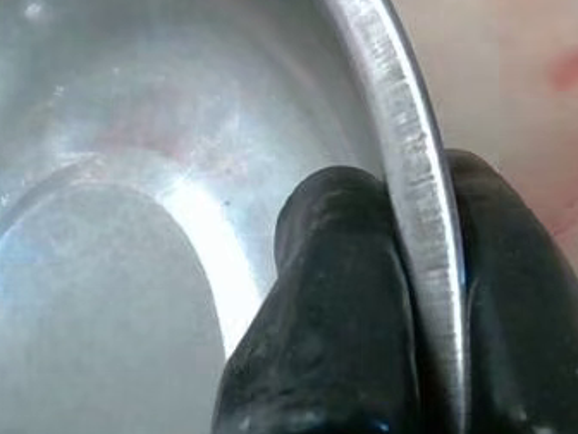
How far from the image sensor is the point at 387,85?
0.072 m

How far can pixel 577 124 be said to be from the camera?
0.468 feet

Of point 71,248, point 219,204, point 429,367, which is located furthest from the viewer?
point 71,248

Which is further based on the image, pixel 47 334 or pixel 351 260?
pixel 47 334

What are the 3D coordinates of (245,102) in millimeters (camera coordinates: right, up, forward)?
(-7, 19, 125)

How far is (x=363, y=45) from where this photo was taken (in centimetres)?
7.4

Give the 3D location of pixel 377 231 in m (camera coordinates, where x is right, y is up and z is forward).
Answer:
(0.008, -0.001, 0.067)

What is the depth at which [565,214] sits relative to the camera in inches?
5.15

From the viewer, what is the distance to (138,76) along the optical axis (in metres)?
0.145

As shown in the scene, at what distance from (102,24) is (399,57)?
9.4 centimetres

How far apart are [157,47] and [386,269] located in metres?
0.092

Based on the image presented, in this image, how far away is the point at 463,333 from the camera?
0.061 metres

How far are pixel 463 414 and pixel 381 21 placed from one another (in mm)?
41

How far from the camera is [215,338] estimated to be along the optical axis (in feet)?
0.389

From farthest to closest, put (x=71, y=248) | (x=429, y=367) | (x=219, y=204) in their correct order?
(x=71, y=248), (x=219, y=204), (x=429, y=367)

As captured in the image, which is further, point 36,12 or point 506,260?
point 36,12

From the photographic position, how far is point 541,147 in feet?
0.469

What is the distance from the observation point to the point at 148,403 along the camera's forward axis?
0.123 metres

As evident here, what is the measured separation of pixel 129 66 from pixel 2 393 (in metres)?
0.072

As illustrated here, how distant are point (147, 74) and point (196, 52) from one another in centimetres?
1.5

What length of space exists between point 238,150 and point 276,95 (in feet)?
0.040

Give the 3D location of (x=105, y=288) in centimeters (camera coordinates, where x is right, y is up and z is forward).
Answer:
(-3.5, -1.4, 13.9)

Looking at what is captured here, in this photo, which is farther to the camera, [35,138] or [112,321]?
[35,138]
